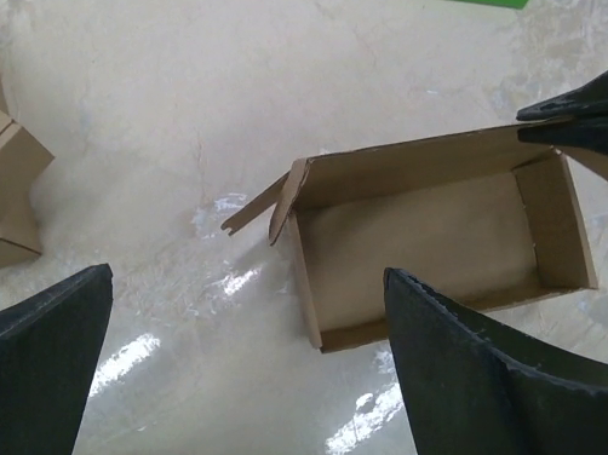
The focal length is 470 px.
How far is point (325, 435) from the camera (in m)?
0.32
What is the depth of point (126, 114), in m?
0.37
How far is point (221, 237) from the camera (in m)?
0.35
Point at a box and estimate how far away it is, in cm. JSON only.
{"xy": [420, 237], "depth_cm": 35.8}
